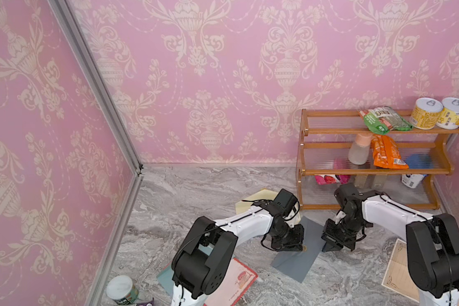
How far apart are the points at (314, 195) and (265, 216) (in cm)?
45.0
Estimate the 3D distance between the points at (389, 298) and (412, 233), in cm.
41.8
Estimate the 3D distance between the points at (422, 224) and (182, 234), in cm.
74.0
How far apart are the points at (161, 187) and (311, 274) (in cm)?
64.1
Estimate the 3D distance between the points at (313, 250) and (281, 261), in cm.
11.1
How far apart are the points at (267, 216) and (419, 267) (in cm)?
33.5
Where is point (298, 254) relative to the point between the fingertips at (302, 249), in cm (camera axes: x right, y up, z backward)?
-1.3, -1.4, 1.0
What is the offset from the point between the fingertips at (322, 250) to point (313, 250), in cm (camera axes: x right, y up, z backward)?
-2.8, -0.3, -1.5
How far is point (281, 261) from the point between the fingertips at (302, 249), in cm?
7.8
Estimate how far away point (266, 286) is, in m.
0.916
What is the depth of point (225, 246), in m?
0.574
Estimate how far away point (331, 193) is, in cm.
114.1
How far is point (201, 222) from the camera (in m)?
0.603
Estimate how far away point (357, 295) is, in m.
0.898
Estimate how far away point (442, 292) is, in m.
0.563
